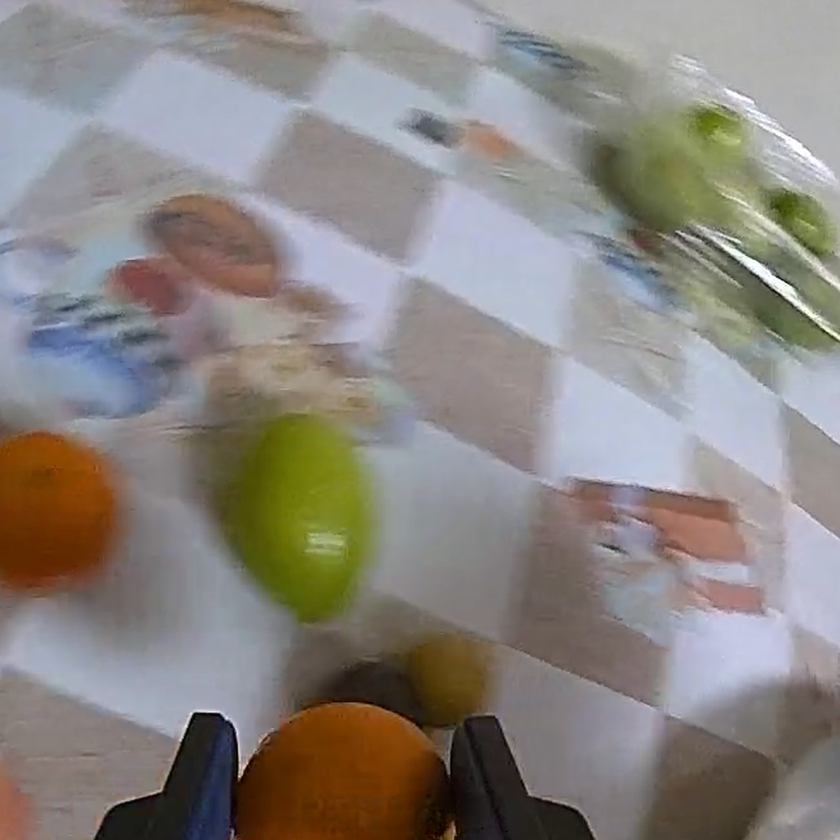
Input: Which object has less sideways clearance from the picture's right border, the green fruit located at (x=295, y=501) or the orange located at (x=37, y=512)?
Output: the green fruit
Input: Scanning the image like a line of Arabic text, which would you come to first, the green fruit located at (x=295, y=501) or the orange located at (x=37, y=512)?
Output: the green fruit
